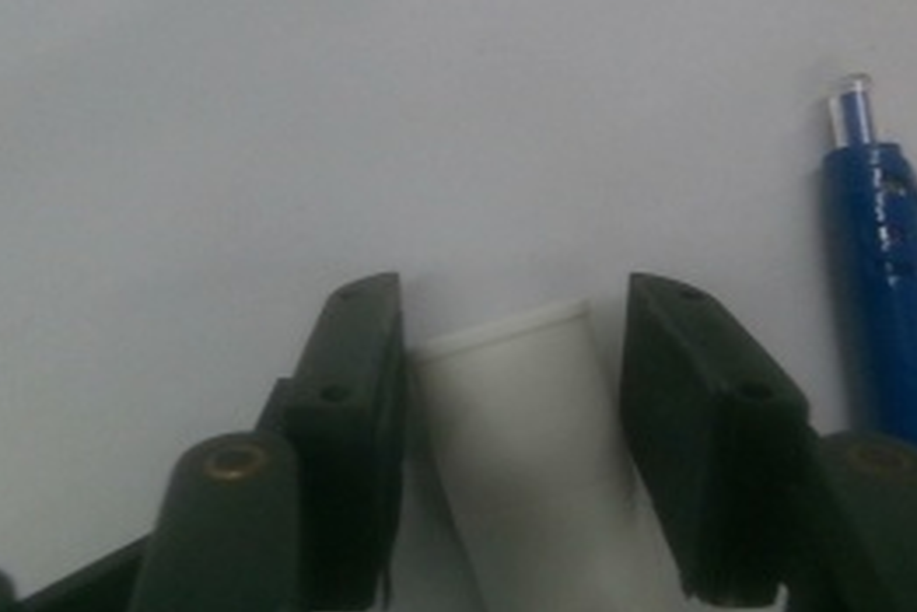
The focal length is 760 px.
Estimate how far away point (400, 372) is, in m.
0.088
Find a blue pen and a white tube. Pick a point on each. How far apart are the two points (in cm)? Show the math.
Blue pen: at (880, 215), depth: about 10.6 cm
White tube: at (558, 526), depth: about 8.0 cm
Difference across the image: about 6.1 cm
Depth difference = 10.6 - 8.0 = 2.6 cm
Distance = sqrt(difference across the image^2 + depth difference^2) = sqrt(6.1^2 + 2.6^2) = 6.6 cm
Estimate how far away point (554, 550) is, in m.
0.080
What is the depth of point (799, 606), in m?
0.066
